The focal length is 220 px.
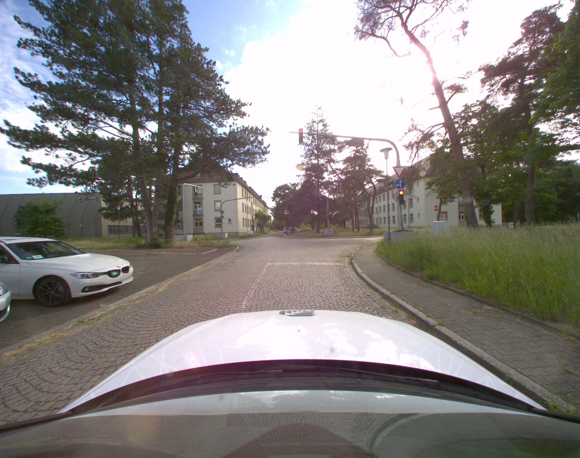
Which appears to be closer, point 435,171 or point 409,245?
point 409,245

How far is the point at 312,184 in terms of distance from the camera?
38.9m

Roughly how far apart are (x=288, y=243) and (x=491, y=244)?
57.6 ft

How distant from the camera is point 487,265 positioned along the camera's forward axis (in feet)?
15.0

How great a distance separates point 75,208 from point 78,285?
5770 centimetres

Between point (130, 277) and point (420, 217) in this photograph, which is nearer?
point (130, 277)

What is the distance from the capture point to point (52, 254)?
5.30 meters

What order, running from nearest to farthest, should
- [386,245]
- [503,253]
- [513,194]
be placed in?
1. [503,253]
2. [386,245]
3. [513,194]

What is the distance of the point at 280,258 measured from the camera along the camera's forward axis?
11.0 meters

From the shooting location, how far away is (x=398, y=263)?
7.55m

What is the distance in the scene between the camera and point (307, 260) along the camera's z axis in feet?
33.2

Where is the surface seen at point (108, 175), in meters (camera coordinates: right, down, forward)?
(-10.55, -2.92, 12.35)

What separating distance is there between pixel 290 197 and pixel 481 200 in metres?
37.2

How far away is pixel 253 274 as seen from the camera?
23.9 feet

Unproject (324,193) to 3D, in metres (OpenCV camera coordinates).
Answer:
(5.63, -6.33, 40.73)

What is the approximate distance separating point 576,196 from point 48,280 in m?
112

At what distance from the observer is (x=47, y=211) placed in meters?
33.2

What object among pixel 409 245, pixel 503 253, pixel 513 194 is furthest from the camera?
pixel 513 194

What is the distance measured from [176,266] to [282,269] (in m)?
4.84

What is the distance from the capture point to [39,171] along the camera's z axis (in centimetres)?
1137

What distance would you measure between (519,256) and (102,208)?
172 feet

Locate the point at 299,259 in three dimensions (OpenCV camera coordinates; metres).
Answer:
(0.28, 1.50, 10.29)

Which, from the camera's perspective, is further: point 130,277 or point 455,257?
point 130,277
